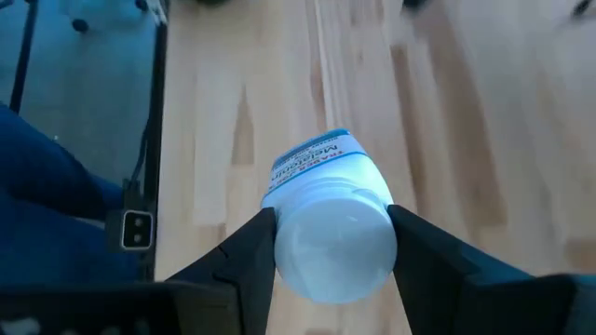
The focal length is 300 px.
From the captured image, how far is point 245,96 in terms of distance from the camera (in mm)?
401

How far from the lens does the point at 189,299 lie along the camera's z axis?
1.65 inches

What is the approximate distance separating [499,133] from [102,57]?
6.004 ft

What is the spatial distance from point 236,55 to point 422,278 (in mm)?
410

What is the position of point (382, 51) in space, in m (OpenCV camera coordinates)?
(0.097, -0.146, 0.378)

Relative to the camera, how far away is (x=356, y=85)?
0.37 metres

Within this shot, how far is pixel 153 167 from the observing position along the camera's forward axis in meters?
0.40

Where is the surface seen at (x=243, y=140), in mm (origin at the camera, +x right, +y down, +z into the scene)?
(-78, -36, 386)

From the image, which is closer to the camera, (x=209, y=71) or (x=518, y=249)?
(x=518, y=249)

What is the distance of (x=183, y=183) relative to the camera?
38.7 cm

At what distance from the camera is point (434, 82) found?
14.00 inches

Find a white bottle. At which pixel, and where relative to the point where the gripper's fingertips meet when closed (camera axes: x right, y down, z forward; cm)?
(328, 222), offset (-0.3, -0.2, -1.7)

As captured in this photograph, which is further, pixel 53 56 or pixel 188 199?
pixel 53 56

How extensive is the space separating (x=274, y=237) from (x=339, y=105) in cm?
30.0

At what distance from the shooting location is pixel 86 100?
149.5cm

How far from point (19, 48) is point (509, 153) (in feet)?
7.76

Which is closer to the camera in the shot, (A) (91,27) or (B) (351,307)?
(B) (351,307)

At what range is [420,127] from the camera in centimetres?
34.7
